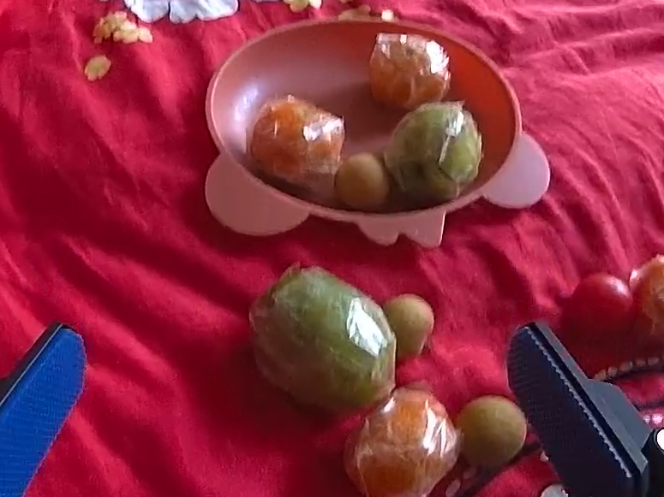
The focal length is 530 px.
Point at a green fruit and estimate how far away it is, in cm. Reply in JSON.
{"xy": [320, 336], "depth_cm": 16.6}
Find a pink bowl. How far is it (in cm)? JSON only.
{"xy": [320, 62], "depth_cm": 28.5}
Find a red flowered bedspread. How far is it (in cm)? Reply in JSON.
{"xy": [1, 151], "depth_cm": 24.9}
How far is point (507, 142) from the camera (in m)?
0.242
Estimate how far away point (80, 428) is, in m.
0.157
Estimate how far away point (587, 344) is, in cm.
18.9
